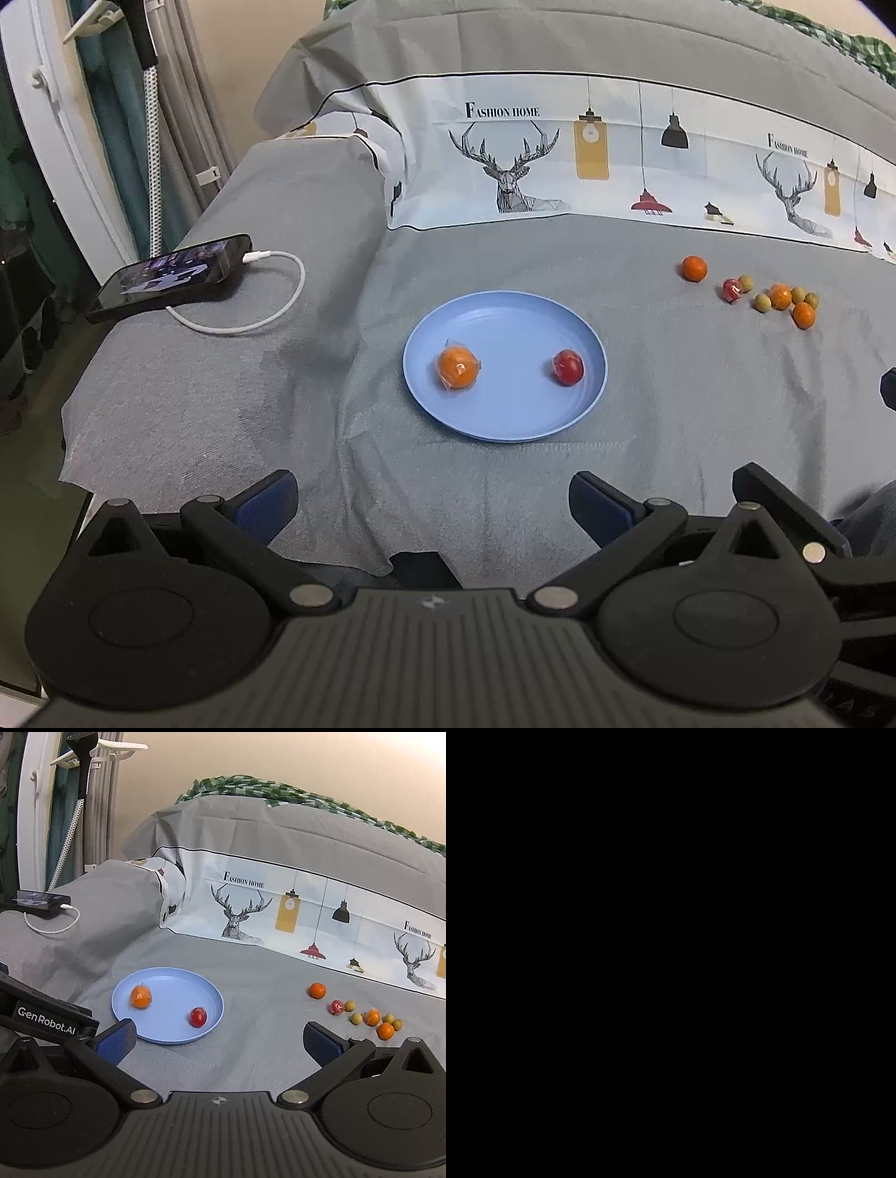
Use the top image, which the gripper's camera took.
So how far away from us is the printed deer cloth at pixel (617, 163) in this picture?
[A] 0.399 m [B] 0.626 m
B
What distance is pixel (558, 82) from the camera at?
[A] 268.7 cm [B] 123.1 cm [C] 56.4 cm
C
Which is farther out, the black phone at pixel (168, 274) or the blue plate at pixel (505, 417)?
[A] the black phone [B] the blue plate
B
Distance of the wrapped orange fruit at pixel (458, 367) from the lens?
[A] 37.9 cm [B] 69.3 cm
A
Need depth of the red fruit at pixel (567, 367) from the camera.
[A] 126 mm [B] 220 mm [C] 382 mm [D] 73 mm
C
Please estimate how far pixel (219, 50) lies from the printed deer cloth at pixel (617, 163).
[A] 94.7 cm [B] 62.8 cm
A
